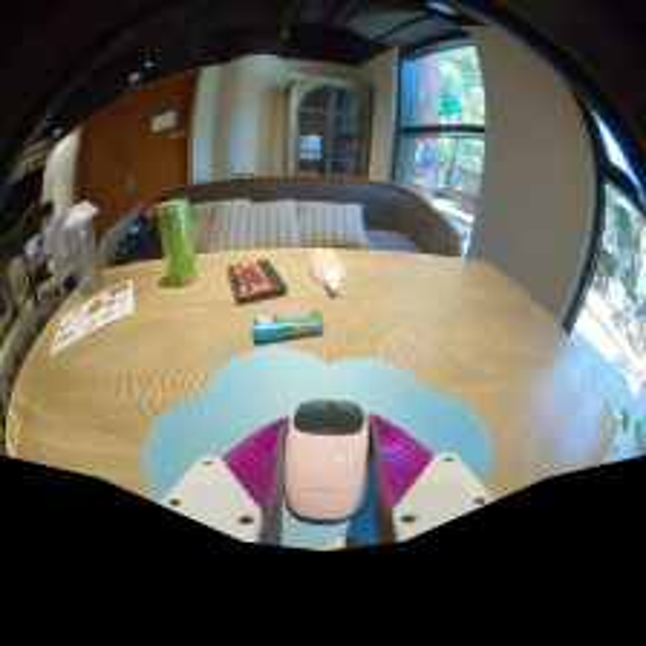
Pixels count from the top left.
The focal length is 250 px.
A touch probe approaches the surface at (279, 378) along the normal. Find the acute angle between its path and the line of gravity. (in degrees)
1

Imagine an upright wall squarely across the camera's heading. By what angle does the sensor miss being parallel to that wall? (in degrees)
36

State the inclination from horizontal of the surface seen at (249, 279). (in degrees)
1

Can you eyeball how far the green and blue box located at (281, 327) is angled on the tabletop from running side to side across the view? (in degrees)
17

